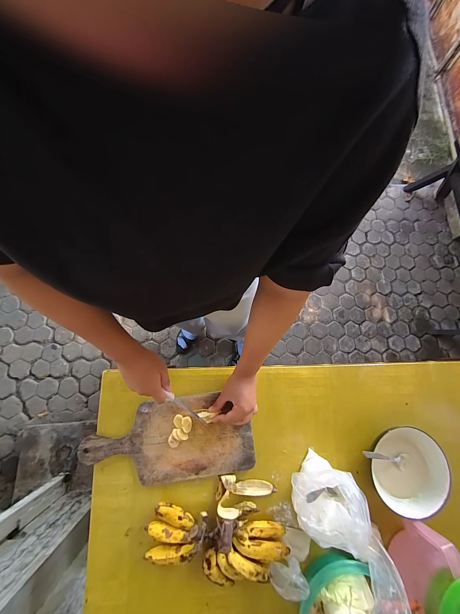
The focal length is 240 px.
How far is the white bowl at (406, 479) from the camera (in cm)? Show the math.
Edge pixels: (410, 426), (410, 519)
True span ≈ 20.5 cm
Span in the image = 519 - 426 = 93 px
Distance from the camera = focal length * true span / span in the image = 240 * 20.5 / 93 = 52.9 cm
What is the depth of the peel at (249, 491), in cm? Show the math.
Edge pixels: (217, 490), (275, 490)
True span ≈ 12.5 cm
Span in the image = 275 - 217 = 58 px
Distance from the camera = focal length * true span / span in the image = 240 * 12.5 / 58 = 51.7 cm
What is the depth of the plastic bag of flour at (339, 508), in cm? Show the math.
Edge pixels: (308, 448), (367, 561)
True span ≈ 25.4 cm
Span in the image = sqrt((367 - 308)^2 + (561 - 448)^2) = 127 px
Distance from the camera = focal length * true span / span in the image = 240 * 25.4 / 127 = 48.0 cm
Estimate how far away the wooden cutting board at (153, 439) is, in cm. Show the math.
Edge pixels: (77, 453), (252, 430)
True span ≈ 39.2 cm
Span in the image = sqrt((252 - 77)^2 + (453 - 430)^2) = 177 px
Distance from the camera = focal length * true span / span in the image = 240 * 39.2 / 177 = 53.2 cm
